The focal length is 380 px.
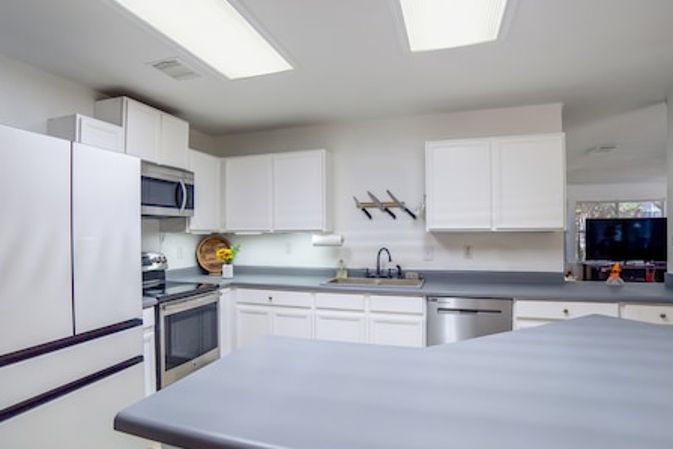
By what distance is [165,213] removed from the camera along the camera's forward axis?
115 inches

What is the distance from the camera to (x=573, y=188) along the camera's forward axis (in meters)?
8.67

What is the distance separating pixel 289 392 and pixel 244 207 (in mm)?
3095

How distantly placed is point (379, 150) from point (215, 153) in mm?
1895

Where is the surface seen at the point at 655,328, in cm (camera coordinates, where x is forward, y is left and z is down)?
(165, -130, 43)

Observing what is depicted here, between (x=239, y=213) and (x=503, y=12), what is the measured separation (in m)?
2.80

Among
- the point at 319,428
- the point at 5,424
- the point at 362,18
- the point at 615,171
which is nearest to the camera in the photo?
the point at 319,428

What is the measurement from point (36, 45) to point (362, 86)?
6.99ft

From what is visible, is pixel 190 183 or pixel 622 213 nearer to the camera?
pixel 190 183

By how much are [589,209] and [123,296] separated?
9.32 m

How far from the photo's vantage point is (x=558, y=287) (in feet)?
10.8

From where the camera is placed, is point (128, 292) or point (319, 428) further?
point (128, 292)

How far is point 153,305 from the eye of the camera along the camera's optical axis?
2.47 m

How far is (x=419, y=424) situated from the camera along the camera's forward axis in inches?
31.3

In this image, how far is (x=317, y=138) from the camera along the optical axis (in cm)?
402

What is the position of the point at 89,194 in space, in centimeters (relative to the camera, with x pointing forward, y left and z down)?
(179, 125, -15)

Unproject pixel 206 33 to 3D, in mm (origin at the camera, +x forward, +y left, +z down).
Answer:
(2083, 743, -1070)

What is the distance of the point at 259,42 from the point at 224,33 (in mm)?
208

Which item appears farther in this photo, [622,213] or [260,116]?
[622,213]

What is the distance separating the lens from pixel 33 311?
151 centimetres

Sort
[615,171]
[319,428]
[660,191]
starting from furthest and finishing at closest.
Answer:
[660,191]
[615,171]
[319,428]

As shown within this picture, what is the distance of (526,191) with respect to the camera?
129 inches

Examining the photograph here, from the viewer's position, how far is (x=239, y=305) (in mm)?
3497
